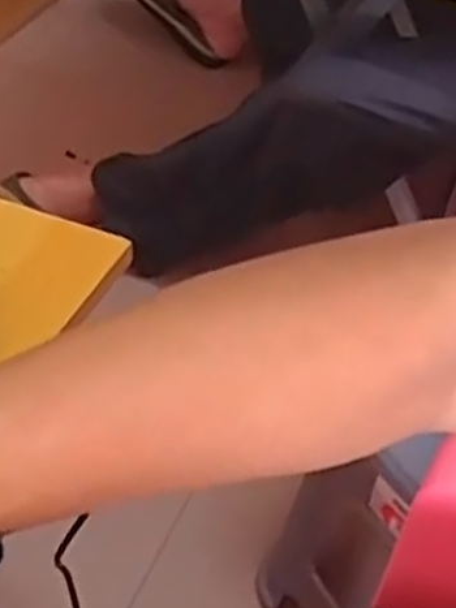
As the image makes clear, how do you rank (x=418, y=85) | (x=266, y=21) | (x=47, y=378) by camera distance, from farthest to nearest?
(x=266, y=21) → (x=418, y=85) → (x=47, y=378)

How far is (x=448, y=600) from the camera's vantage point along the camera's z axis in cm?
46.8

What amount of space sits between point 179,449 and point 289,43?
1381mm

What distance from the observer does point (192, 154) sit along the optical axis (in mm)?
1125

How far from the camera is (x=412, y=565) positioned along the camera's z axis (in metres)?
0.471

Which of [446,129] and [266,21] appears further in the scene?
[266,21]

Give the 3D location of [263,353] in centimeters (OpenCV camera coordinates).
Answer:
(1.0, 1.4, 28.5)

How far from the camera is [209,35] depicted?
5.396ft

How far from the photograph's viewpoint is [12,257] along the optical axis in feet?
1.824

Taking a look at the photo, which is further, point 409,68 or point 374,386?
point 409,68

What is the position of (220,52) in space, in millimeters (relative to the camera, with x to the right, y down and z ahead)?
(-12, -430, 1651)

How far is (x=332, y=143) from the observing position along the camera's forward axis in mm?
1015

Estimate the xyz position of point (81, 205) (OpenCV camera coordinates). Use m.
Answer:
(-0.191, -0.129, 1.270)

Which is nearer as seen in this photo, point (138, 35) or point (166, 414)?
point (166, 414)

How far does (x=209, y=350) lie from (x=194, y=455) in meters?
0.033

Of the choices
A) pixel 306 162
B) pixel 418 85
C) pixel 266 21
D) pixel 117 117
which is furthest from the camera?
pixel 117 117

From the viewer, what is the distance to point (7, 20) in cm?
161.0

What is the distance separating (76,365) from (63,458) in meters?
0.026

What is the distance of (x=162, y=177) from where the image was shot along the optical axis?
1.175 m

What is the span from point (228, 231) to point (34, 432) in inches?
37.46

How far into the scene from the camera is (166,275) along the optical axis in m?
1.281

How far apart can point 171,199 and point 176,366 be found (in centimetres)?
92.8

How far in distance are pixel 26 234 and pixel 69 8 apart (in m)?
1.247
